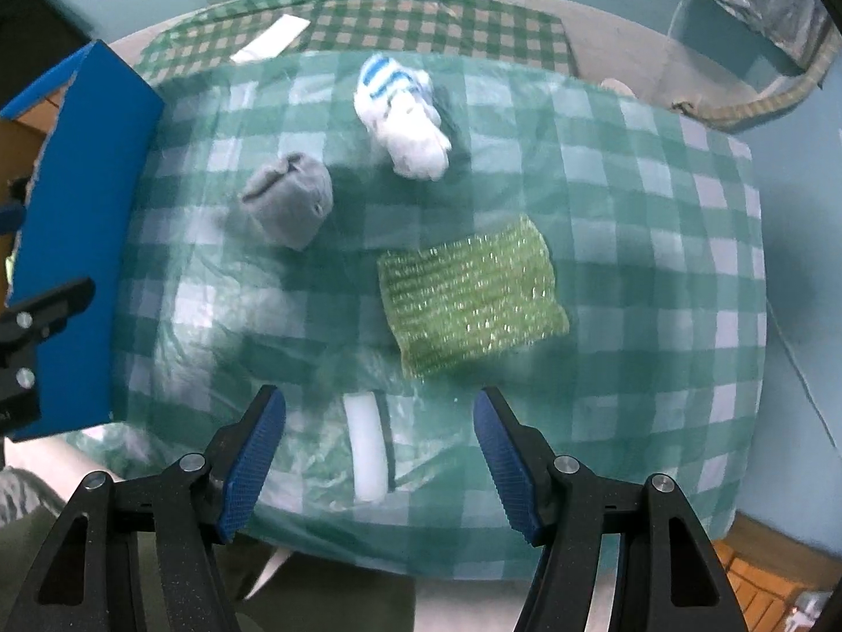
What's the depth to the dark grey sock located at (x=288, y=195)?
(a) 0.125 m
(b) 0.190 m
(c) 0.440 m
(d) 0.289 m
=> (b)
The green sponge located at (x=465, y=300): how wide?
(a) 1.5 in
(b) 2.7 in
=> (b)
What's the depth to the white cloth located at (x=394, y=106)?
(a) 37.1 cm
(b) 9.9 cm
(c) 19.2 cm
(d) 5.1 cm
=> (c)
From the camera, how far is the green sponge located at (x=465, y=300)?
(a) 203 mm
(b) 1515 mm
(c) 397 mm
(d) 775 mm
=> (a)
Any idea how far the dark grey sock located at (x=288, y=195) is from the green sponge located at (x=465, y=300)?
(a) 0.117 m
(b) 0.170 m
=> (a)
